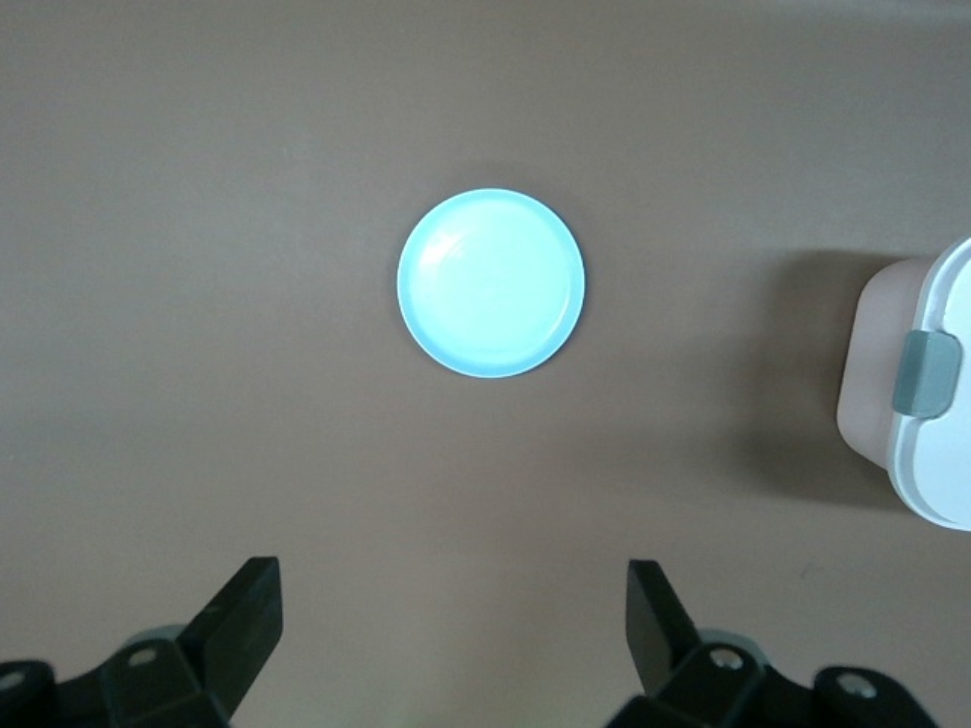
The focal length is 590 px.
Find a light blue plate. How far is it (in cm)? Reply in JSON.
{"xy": [490, 272], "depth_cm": 59.0}
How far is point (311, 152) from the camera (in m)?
0.590
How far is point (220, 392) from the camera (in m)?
0.630
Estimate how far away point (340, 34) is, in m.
0.572
